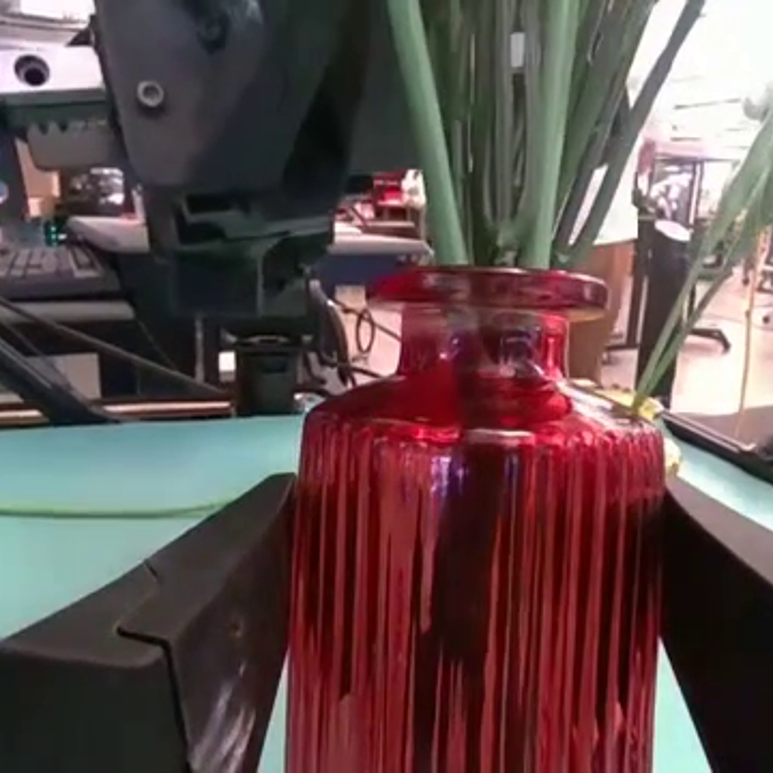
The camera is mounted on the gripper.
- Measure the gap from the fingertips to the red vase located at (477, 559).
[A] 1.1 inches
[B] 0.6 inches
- [A]
